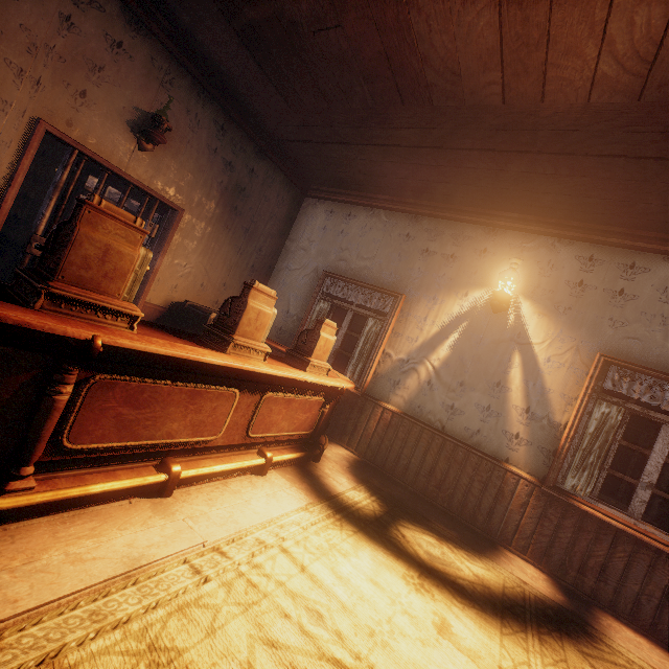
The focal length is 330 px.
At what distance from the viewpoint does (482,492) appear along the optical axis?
4.03 metres

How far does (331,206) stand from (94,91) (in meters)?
3.61

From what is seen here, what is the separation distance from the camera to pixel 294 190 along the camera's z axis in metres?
6.21

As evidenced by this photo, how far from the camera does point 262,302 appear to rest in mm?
2777

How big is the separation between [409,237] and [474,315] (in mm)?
1617

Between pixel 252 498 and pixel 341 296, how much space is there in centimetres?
356

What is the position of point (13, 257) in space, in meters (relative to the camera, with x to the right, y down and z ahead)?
(-4.70, -1.12, 4.89)

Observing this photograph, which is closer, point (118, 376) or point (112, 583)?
point (112, 583)

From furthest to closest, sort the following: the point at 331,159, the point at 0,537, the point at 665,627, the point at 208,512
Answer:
the point at 331,159 → the point at 665,627 → the point at 208,512 → the point at 0,537

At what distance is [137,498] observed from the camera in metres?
2.11

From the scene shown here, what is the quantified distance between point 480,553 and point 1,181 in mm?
5942

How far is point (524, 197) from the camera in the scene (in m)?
4.11

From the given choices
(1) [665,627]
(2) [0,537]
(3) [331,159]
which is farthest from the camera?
(3) [331,159]

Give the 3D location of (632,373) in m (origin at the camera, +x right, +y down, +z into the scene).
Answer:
(3.22, 0.42, 3.61)

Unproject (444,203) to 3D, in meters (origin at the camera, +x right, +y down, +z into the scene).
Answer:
(1.65, -1.96, 5.01)

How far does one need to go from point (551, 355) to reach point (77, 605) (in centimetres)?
462

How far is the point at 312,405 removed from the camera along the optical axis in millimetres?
3555

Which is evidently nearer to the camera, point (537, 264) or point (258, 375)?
point (258, 375)

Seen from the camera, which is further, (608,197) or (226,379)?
(608,197)

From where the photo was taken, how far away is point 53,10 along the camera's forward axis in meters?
3.11

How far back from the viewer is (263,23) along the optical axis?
10.6ft

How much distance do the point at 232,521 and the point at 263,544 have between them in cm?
29

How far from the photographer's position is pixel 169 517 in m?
2.04
